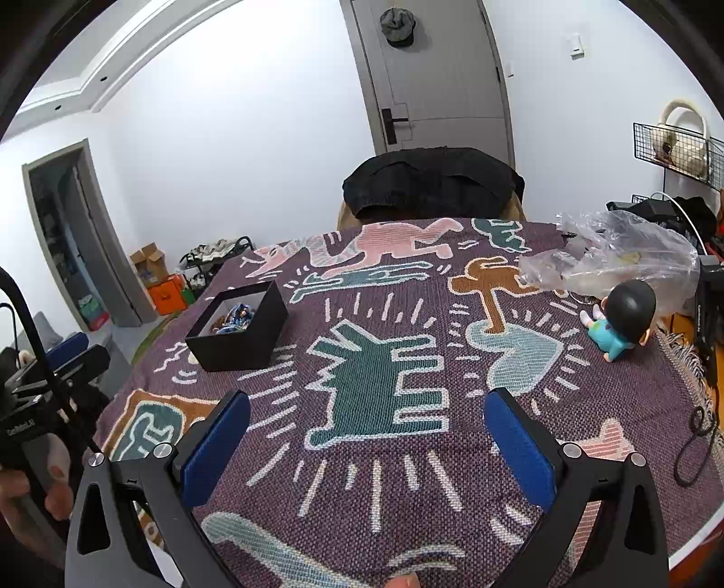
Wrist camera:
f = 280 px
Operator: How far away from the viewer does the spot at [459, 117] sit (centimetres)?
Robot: 130.8
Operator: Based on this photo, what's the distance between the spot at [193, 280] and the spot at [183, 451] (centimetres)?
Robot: 232.0
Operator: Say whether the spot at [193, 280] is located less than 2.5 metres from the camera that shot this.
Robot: Yep.
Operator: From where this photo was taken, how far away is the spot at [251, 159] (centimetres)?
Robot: 155.9
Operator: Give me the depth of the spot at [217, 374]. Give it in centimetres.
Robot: 32.2
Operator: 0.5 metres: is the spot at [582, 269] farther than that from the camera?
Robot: Nope.
